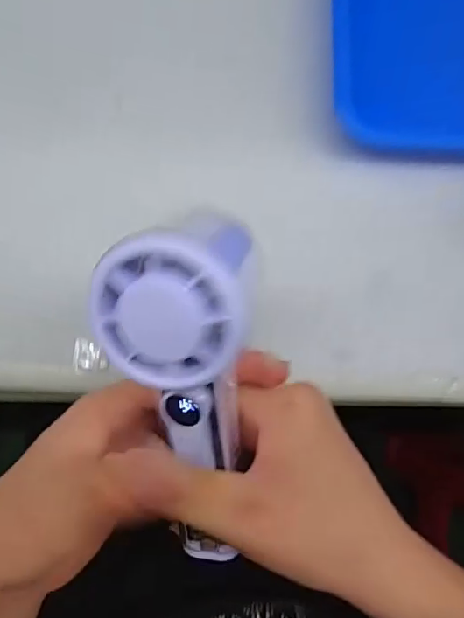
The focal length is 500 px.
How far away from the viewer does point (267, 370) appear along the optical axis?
25.4 centimetres

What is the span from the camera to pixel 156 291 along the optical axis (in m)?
0.169

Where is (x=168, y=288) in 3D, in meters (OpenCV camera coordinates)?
(-0.022, -0.006, 0.168)

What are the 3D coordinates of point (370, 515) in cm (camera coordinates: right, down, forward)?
(6.4, 9.7, 23.2)

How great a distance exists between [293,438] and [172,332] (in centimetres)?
7.9

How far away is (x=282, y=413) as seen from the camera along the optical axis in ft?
0.728

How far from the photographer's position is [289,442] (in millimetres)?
212

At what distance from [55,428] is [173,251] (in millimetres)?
108

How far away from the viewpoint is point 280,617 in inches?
12.42

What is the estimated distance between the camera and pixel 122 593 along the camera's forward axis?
0.343 meters

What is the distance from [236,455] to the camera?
22.3cm

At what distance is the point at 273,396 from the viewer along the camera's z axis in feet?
0.746

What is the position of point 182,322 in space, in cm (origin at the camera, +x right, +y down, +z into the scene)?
(-1.8, 0.5, 17.0)

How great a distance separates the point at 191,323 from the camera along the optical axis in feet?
0.557
